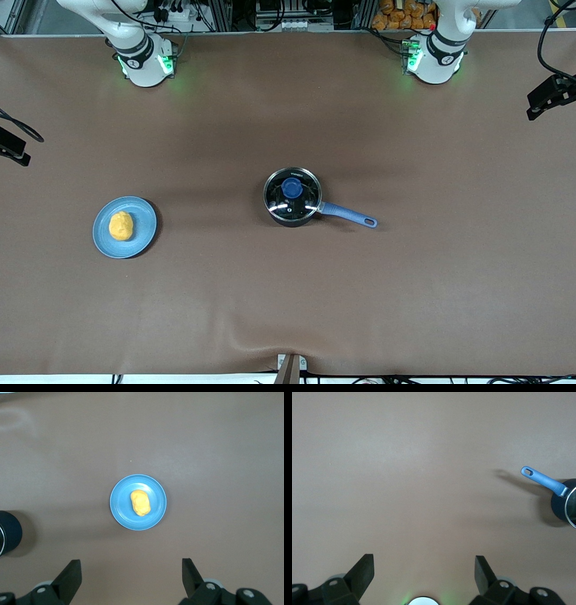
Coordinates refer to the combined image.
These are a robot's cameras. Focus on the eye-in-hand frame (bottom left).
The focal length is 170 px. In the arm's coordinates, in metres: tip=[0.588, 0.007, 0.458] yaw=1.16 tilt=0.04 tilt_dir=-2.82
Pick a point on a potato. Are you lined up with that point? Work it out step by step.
Potato: pixel (140, 502)
Spot straight below the gripper: (142, 506)
Offset right in the image ≈ -0.006 m
Offset up in the image ≈ 0.014 m
Image right, in the arm's axes = (cos(yaw), sin(yaw)) = (cos(1.16), sin(1.16)) = (0.399, 0.917)
Image up, in the arm's axes = (-sin(yaw), cos(yaw)) = (-0.917, 0.399)
Move = offset right · image right + offset up · image up = -0.006 · (0.399, 0.917) + 0.014 · (-0.917, 0.399) = (-0.015, 0.000) m
Goal = tip + move = (0.588, 0.007) + (-0.015, 0.000) = (0.573, 0.007) m
Distance to move = √((-0.015)² + 0.000²) = 0.015 m
Lined up (within 0.02 m)? 0.015 < 0.02, so yes
